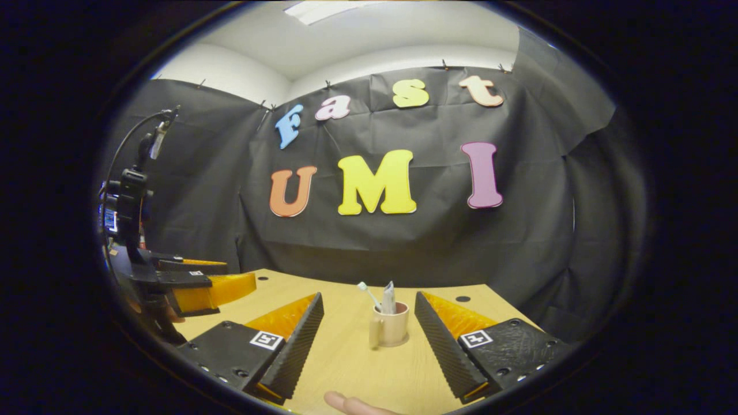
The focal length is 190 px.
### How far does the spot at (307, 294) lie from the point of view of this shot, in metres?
0.618 m

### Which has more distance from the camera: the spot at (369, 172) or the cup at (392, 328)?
The spot at (369, 172)

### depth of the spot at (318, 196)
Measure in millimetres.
909 mm

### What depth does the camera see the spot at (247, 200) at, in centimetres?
103.1 cm

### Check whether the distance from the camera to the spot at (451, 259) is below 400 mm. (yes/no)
No

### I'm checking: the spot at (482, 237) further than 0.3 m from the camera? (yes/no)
Yes

